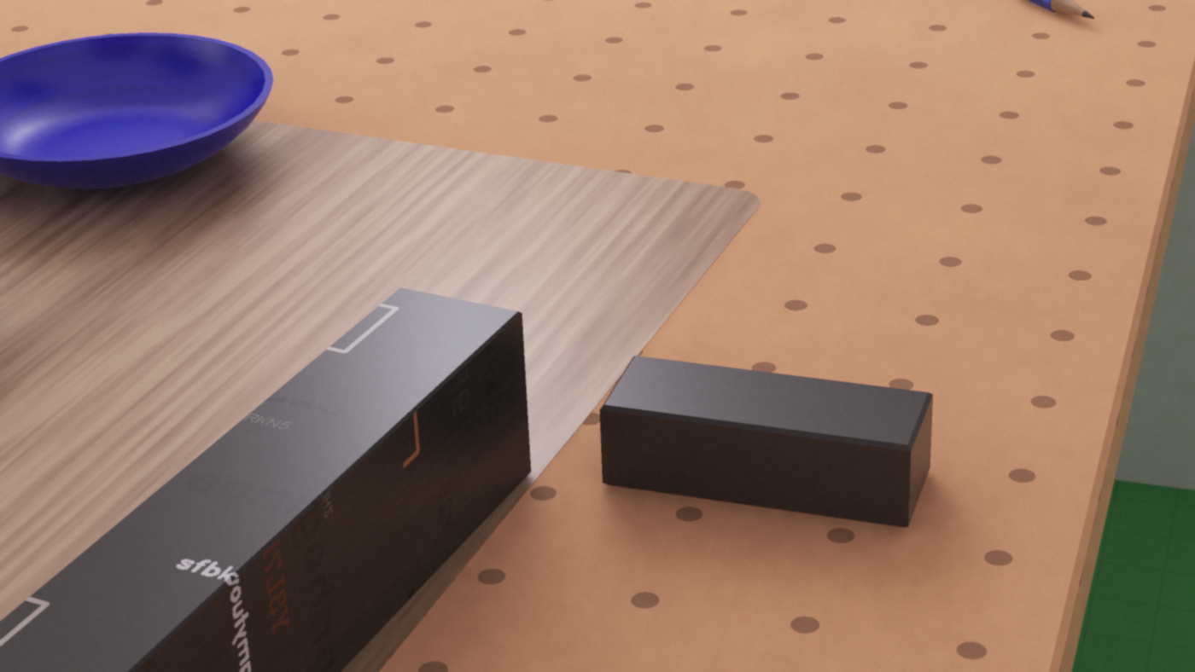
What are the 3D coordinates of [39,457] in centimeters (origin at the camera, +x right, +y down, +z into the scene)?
(-15.7, 3.4, 64.4)

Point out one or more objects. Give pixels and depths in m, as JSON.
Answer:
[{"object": "block", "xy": [767, 440], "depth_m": 0.597}]

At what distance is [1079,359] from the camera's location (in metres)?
0.673

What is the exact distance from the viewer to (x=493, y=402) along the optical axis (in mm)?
597

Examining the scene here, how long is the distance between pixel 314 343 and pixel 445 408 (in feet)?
0.441

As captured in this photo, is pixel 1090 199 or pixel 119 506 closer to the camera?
pixel 119 506

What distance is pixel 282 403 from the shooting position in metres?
0.563

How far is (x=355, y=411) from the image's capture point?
55.9cm

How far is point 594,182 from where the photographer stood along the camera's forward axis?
794mm

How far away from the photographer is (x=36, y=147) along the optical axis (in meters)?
0.829

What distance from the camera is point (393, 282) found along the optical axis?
73.2 centimetres

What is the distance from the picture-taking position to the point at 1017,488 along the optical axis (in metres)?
0.613

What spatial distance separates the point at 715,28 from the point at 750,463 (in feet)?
1.171

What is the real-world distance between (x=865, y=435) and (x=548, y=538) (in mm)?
87

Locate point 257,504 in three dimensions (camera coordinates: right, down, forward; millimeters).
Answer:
(-78, 39, 523)

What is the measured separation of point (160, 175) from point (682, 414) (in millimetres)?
266

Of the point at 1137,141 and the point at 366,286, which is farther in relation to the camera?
the point at 1137,141

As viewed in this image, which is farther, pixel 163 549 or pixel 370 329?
pixel 370 329
